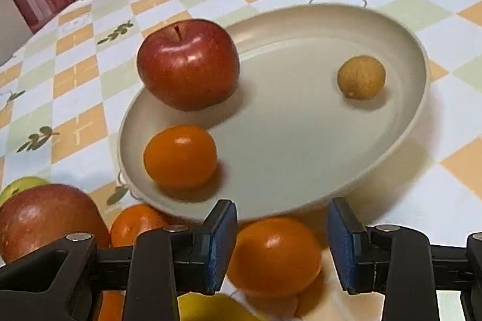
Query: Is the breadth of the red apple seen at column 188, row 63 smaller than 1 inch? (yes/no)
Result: No.
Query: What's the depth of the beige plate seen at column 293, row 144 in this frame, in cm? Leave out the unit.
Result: 26.0
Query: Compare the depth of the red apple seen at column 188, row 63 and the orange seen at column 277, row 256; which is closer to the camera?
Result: orange
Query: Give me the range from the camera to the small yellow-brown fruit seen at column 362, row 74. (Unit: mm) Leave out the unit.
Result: 258
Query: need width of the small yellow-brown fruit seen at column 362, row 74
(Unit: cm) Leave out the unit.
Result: 2.9
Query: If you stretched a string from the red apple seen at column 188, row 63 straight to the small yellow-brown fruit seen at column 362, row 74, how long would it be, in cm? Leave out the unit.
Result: 10.7
